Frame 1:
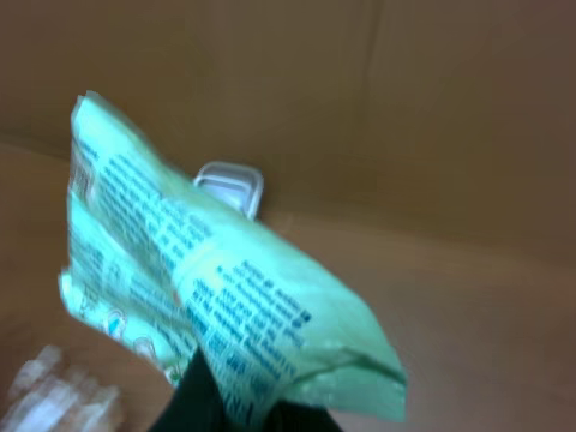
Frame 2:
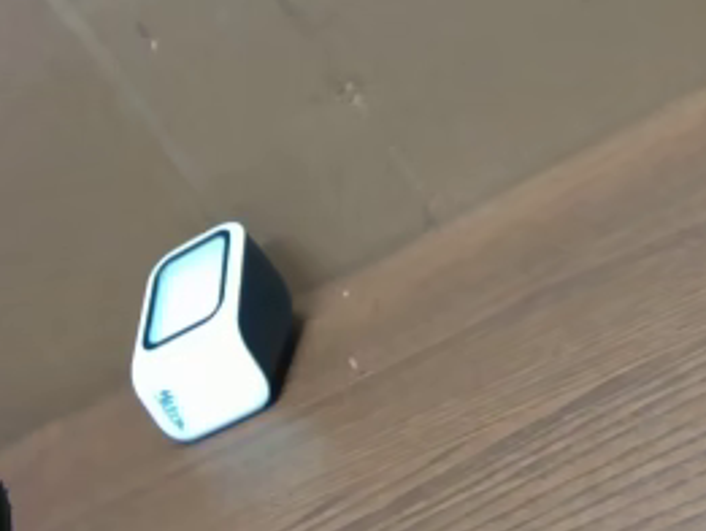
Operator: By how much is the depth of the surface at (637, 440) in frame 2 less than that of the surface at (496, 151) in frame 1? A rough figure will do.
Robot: 58 mm
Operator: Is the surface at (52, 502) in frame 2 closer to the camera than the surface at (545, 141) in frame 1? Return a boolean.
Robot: false
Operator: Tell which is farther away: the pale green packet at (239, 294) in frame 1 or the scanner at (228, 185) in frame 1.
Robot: the scanner
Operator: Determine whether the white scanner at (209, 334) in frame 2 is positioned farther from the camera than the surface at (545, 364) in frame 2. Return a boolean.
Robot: true
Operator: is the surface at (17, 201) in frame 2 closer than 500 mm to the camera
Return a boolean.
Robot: false
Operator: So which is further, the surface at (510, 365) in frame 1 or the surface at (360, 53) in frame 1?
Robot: the surface at (510, 365) in frame 1
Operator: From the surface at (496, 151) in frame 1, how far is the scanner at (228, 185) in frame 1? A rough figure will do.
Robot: 297 mm
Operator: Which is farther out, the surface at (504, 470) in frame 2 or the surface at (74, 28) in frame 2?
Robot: the surface at (74, 28) in frame 2
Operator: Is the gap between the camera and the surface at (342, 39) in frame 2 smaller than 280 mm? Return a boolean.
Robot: false
